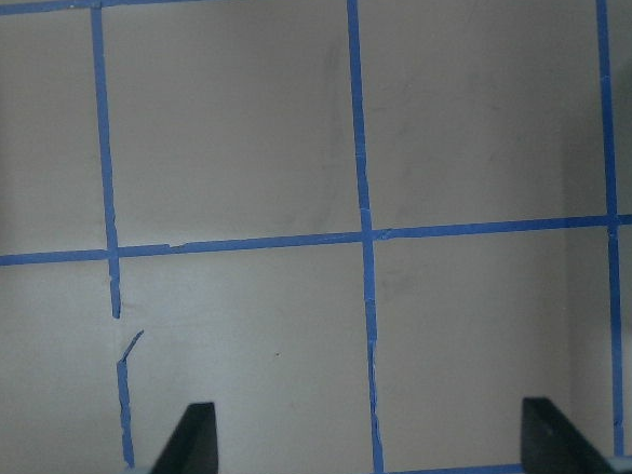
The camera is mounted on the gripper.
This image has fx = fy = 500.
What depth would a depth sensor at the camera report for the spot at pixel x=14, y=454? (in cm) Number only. 50.8
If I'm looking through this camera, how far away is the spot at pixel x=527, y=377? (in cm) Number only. 48.9
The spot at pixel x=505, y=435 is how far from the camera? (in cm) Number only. 49.2
